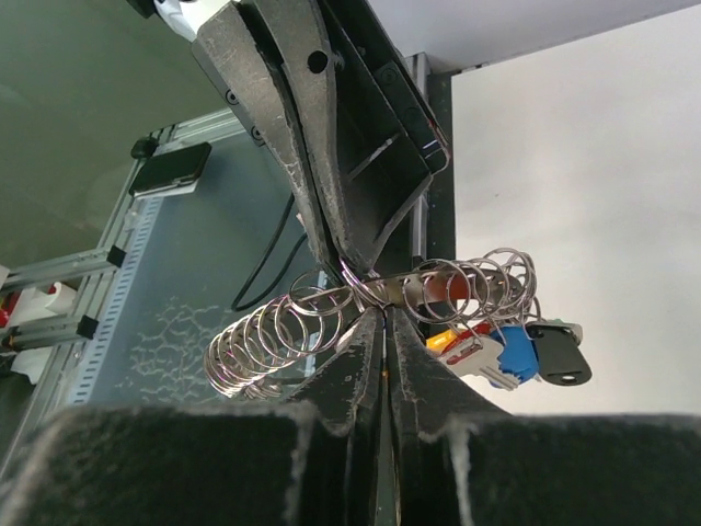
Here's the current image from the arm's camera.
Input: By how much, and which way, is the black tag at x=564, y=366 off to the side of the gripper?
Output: 0.07 m right
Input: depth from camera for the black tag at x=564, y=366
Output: Approximately 0.19 m
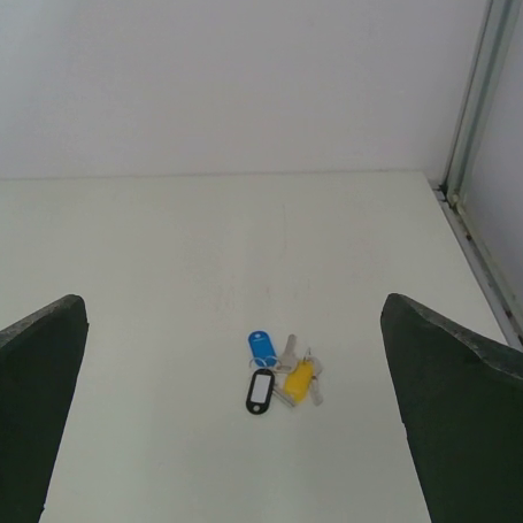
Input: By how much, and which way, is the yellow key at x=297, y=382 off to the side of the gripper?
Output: 0.06 m right
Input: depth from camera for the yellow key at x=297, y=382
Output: Approximately 0.47 m
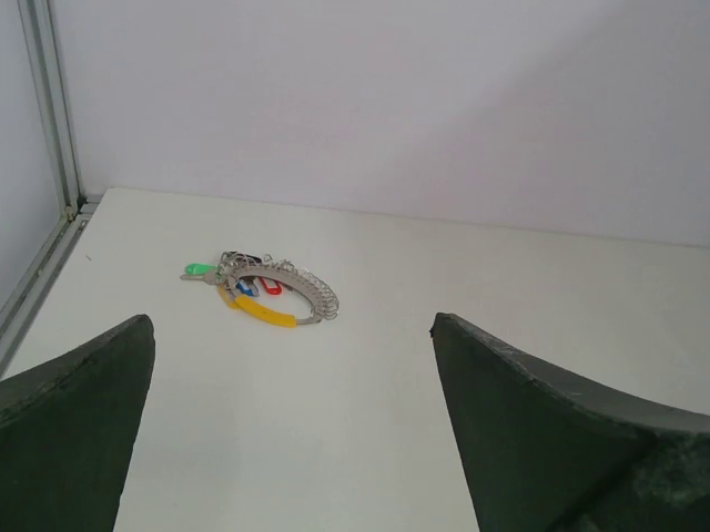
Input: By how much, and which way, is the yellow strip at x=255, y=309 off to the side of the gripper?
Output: 0.05 m left
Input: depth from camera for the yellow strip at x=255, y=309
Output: Approximately 0.58 m
